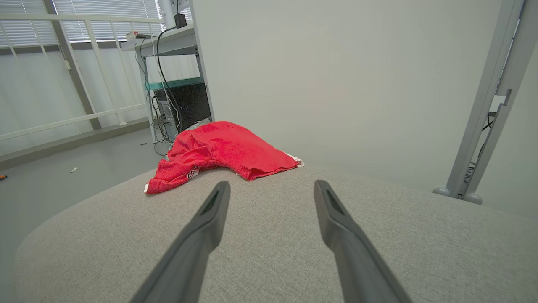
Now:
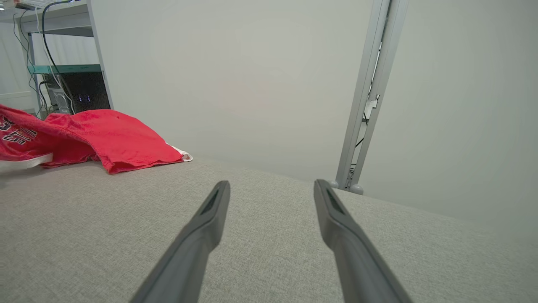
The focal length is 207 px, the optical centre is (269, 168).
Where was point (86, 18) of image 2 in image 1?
[191, 39]
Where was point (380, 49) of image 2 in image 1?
[514, 37]
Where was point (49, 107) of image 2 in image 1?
[159, 116]
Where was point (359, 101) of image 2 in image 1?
[483, 99]
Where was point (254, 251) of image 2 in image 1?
[406, 267]
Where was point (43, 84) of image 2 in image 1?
[154, 98]
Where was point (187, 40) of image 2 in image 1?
[282, 50]
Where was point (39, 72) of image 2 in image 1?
[152, 89]
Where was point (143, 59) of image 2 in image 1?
[240, 72]
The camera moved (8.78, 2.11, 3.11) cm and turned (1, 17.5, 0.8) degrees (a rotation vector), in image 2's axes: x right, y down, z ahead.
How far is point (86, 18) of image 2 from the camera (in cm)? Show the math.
Same point in image 1: (191, 39)
Lens distortion: too large to triangulate
Depth by eye ≈ 82.9 cm
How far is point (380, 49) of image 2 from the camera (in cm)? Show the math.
Same point in image 1: (514, 37)
Lens distortion: too large to triangulate
Depth by eye ≈ 48.3 cm
